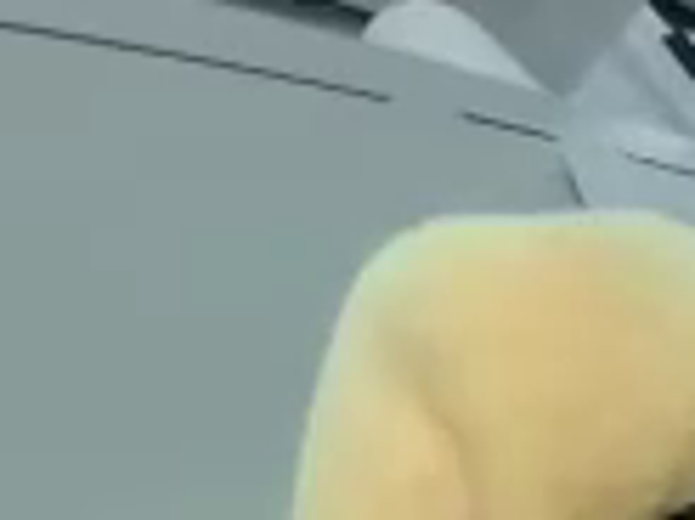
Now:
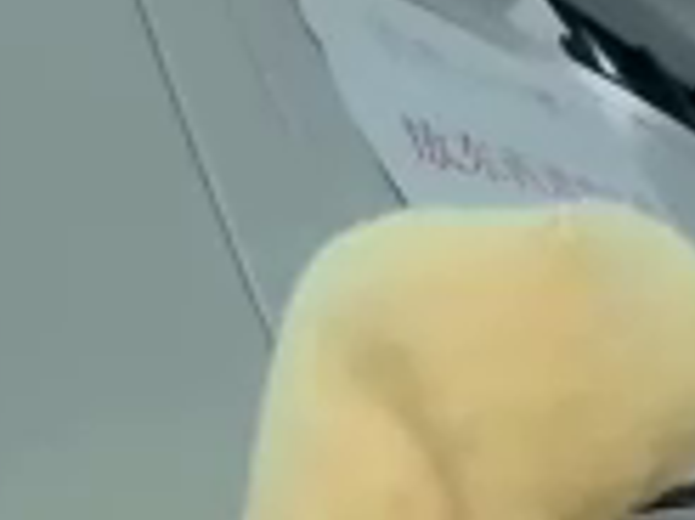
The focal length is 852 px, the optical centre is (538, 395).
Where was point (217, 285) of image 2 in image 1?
out of view
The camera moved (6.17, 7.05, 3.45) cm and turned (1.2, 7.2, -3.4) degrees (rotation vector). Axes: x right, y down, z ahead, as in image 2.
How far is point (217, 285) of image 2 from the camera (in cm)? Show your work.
Match in image 1: out of view, so can't triangulate
Estimated depth: about 15.7 cm
